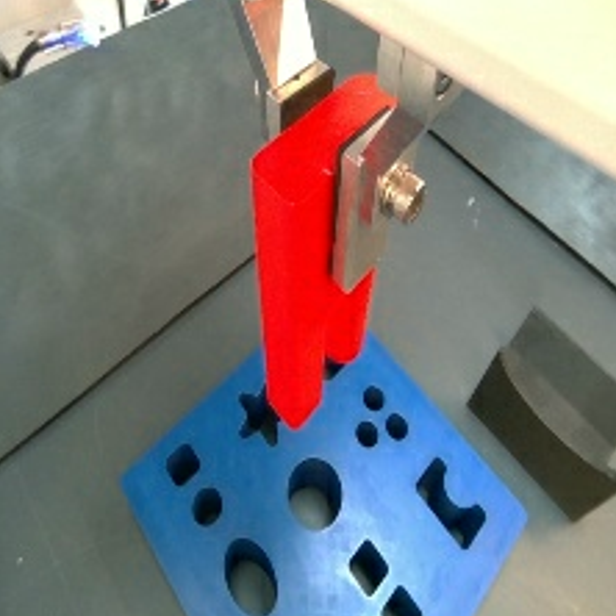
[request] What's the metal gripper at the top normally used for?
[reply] It's used to grasp and hold parts so they can be moved or placed.
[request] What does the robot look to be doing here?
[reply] It seems to be lining up a held red piece to insert it into a matching hole in a blue board.
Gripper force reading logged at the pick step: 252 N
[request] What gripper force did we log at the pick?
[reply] 252 N
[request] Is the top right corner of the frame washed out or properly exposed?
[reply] The pale surface up there is very bright and close to washed out.
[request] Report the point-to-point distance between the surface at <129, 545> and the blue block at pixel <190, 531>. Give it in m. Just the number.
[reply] 0.08
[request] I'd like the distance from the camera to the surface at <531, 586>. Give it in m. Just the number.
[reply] 0.36
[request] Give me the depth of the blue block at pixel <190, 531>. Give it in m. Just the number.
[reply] 0.32
